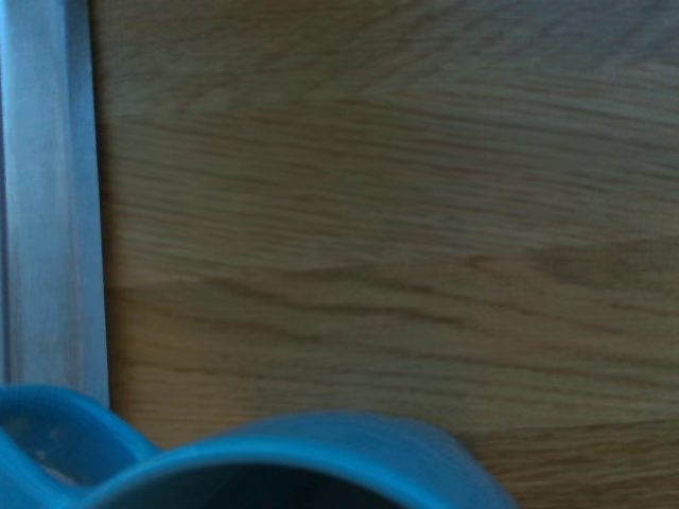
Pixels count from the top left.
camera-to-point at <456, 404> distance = 18.4 centimeters
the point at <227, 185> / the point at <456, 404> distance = 9.4 centimeters
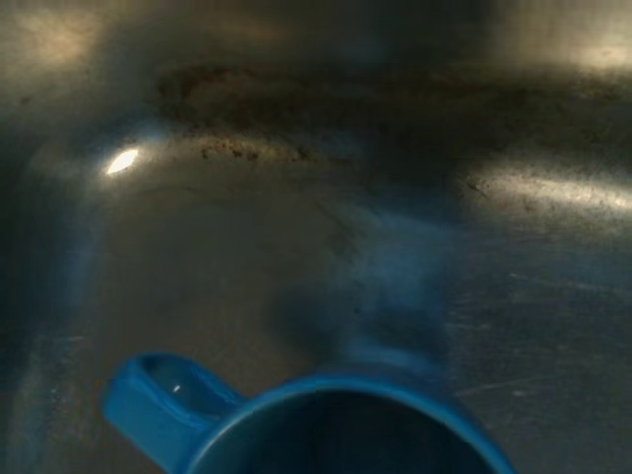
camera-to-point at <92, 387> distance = 24.4 centimeters
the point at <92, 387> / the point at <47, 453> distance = 3.0 centimeters
